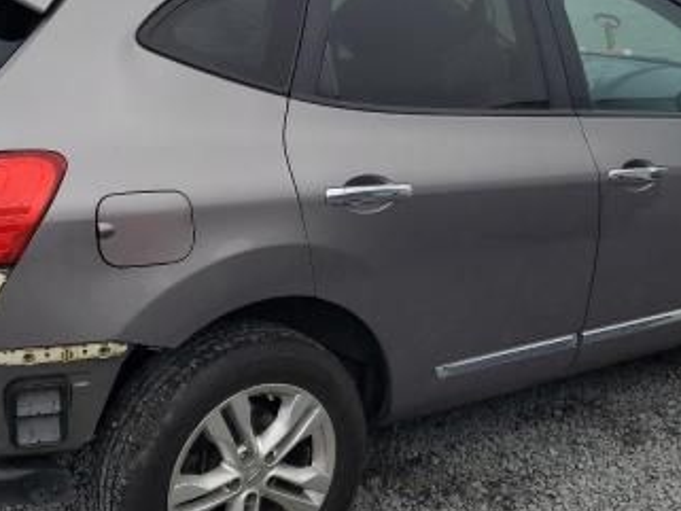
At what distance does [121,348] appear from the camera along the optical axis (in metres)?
2.41

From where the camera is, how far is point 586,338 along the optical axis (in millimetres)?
3378

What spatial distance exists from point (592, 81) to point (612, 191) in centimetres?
36

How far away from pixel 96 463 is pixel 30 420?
0.76 feet

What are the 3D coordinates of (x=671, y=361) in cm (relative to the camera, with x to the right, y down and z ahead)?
(138, 44, 438)

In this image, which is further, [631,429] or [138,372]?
[631,429]

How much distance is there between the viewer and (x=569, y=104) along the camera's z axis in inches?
127

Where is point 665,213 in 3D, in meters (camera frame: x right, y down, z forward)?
(1.05, -0.14, 3.40)

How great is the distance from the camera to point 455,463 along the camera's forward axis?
352 cm

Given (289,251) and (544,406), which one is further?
(544,406)

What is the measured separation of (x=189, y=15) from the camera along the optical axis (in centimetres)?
258

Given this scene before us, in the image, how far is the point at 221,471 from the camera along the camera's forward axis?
104 inches

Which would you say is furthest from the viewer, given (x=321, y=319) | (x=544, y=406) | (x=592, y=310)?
(x=544, y=406)

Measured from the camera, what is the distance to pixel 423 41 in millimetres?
2964

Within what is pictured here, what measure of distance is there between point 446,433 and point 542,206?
1034 millimetres

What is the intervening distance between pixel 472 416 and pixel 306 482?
1.22 meters

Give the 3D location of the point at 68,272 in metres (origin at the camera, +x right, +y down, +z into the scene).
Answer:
(-0.60, 0.04, 2.32)

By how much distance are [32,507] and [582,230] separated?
1.89m

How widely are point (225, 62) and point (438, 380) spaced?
1122mm

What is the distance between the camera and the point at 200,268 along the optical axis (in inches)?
96.5

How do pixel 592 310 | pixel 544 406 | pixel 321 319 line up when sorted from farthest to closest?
pixel 544 406
pixel 592 310
pixel 321 319

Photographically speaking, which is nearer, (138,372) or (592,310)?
(138,372)

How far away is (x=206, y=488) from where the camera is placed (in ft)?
8.58
